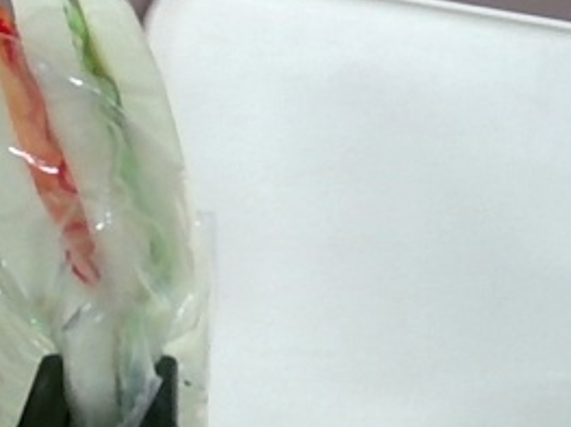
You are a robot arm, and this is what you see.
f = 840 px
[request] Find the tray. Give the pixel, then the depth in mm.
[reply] (487,220), 417 millimetres
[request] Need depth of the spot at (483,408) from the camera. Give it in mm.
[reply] Relative to the camera, the spot at (483,408) sits at a depth of 450 millimetres.
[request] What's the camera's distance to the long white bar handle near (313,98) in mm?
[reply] I don't see a long white bar handle.
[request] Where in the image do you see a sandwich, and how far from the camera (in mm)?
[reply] (64,196), 167 millimetres
